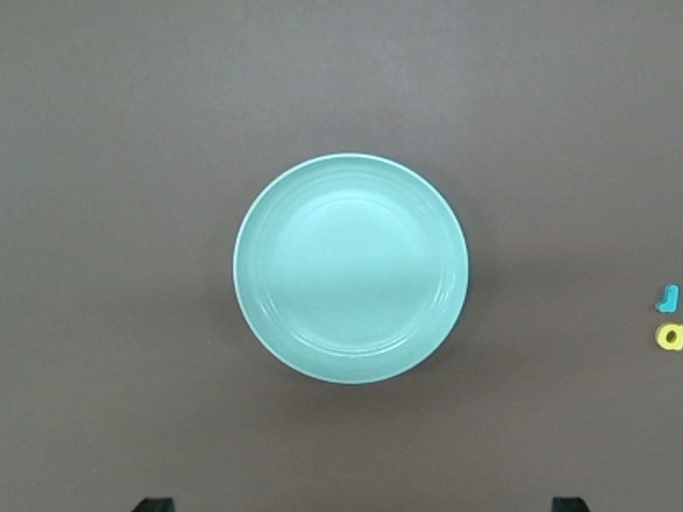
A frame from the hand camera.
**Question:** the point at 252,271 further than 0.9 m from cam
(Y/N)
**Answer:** N

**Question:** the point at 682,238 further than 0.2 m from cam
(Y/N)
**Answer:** Y

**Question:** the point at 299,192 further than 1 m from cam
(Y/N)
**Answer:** N

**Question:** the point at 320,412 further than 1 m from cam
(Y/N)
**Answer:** N

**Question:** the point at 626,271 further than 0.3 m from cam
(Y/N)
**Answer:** Y

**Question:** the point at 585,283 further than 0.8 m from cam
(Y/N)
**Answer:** N

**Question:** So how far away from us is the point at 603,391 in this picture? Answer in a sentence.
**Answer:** Its depth is about 0.567 m.

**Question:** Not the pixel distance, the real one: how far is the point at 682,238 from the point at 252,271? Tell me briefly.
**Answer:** 0.381 m or so.

